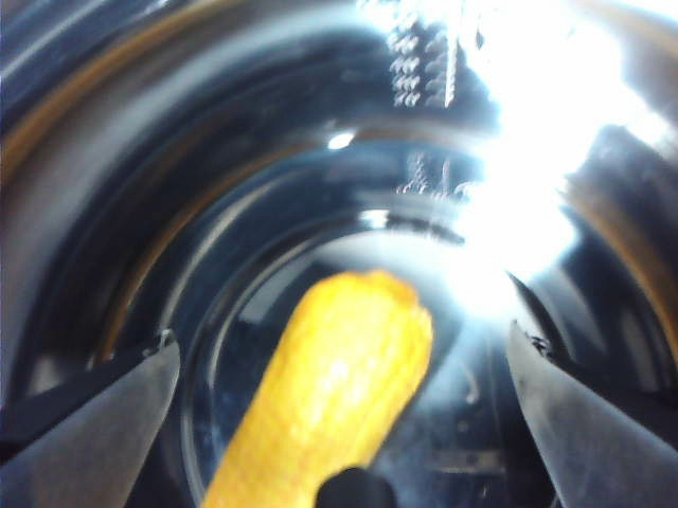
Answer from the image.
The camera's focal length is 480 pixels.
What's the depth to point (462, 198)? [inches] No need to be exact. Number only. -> 7
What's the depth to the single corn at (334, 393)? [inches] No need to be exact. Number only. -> 5
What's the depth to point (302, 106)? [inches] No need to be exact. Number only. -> 6
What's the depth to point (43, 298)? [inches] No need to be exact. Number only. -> 5
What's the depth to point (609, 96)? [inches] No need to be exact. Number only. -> 5
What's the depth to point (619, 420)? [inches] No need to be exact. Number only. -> 3
